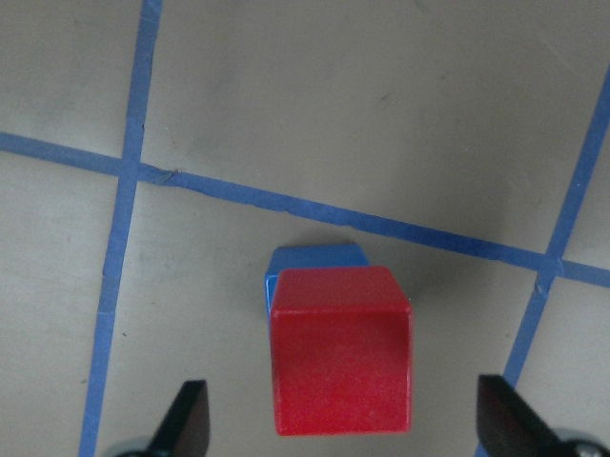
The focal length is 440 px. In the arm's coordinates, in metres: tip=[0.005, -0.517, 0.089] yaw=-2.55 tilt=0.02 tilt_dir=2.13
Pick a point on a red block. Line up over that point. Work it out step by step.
Red block: at (339, 319)
Spot straight below the gripper: (339, 387)
Offset right in the image ≈ 0.000 m
Offset up in the image ≈ 0.028 m
Image right, in the arm's axes = (cos(yaw), sin(yaw)) = (cos(-2.55), sin(-2.55)) = (-0.830, -0.558)
Image up, in the arm's axes = (-sin(yaw), cos(yaw)) = (0.558, -0.830)
Move = offset right × image right + offset up × image up = 0.000 × (-0.830, -0.558) + 0.028 × (0.558, -0.830) = (0.016, -0.023) m
New position = tip + move = (0.005, -0.517) + (0.016, -0.023) = (0.021, -0.540) m
Distance to move = √(0.016² + (-0.023)²) = 0.028 m
Lined up before moving (within 0.02 m)? 0.028 ≥ 0.02, so no
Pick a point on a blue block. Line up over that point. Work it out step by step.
Blue block: at (331, 254)
Spot straight below the gripper: (339, 387)
Offset right in the image ≈ 0.001 m
Offset up in the image ≈ 0.035 m
Image right, in the arm's axes = (cos(yaw), sin(yaw)) = (cos(-2.55), sin(-2.55)) = (-0.830, -0.558)
Image up, in the arm's axes = (-sin(yaw), cos(yaw)) = (0.558, -0.830)
Move = offset right × image right + offset up × image up = 0.001 × (-0.830, -0.558) + 0.035 × (0.558, -0.830) = (0.019, -0.030) m
New position = tip + move = (0.005, -0.517) + (0.019, -0.030) = (0.024, -0.547) m
Distance to move = √(0.019² + (-0.030)²) = 0.036 m
Lined up before moving (within 0.02 m)? 0.036 ≥ 0.02, so no
